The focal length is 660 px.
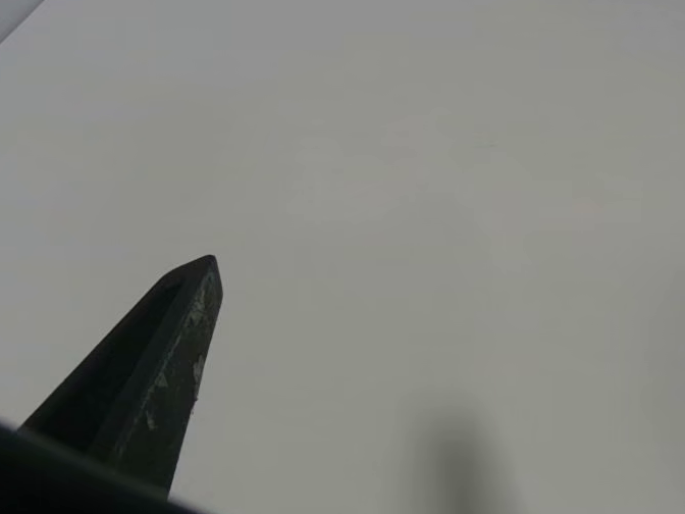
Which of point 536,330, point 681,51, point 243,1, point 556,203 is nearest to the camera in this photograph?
point 536,330

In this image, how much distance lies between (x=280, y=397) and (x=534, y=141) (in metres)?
0.20

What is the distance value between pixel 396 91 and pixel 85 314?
0.22 metres

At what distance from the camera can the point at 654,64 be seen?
0.41m

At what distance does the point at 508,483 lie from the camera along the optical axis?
0.22m

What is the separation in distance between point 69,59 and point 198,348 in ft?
1.29

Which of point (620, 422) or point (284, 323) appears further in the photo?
point (284, 323)

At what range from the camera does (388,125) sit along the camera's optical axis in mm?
376

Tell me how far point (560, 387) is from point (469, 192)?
120 millimetres

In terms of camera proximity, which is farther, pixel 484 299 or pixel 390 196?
pixel 390 196

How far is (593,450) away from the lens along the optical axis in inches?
8.79

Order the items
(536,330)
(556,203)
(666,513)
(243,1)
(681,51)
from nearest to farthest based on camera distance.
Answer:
(666,513)
(536,330)
(556,203)
(681,51)
(243,1)

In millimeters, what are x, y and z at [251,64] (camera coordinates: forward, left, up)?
(436, 58, 124)

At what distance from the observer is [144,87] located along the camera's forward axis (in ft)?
1.40

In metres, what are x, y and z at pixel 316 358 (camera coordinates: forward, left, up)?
(0.263, 0.010, -0.040)

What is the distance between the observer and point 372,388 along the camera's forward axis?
0.25m

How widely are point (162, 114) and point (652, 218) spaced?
27.9 cm

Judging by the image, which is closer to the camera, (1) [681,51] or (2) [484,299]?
(2) [484,299]

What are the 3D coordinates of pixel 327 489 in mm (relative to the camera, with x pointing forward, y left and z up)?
(223, 5, -79)

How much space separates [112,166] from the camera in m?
0.37

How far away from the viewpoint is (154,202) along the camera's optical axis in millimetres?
341

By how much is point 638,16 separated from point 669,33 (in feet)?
0.10

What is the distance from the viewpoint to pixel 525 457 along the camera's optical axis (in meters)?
0.22
